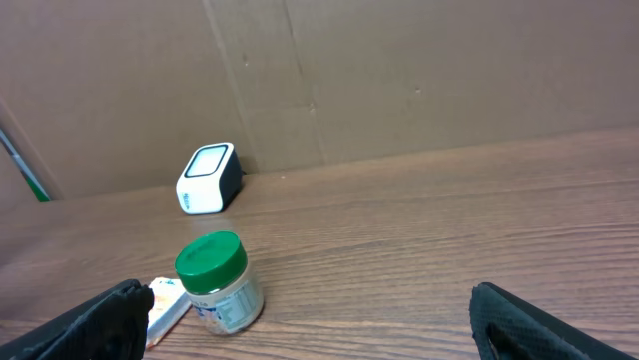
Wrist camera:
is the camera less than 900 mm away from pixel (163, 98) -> yep
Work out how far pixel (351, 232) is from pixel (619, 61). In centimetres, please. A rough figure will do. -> 48 cm
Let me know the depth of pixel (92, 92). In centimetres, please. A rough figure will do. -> 71 cm
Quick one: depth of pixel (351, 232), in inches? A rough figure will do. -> 17 in
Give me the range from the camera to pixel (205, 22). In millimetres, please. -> 581 mm
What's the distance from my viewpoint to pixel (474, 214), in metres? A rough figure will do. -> 0.40 m
